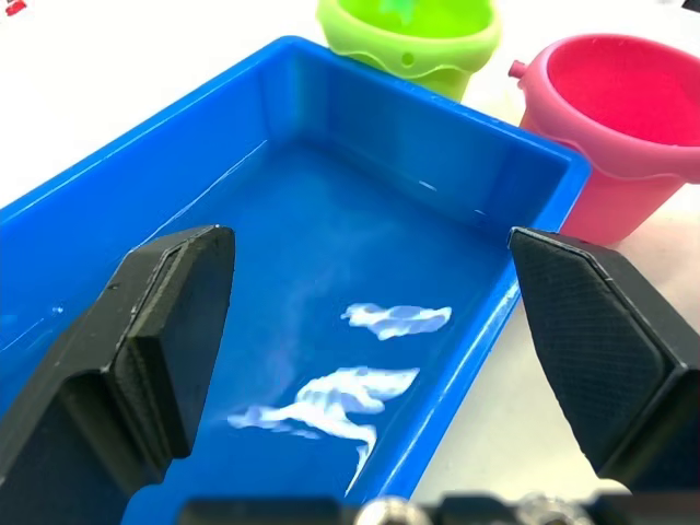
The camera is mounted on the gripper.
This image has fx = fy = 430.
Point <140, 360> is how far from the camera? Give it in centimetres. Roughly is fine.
6 cm
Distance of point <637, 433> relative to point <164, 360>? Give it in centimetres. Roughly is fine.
7 cm
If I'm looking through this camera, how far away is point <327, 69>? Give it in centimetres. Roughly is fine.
27 cm
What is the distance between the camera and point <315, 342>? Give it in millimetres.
219 mm
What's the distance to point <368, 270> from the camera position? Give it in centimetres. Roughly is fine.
25 cm
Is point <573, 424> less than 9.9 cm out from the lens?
Yes
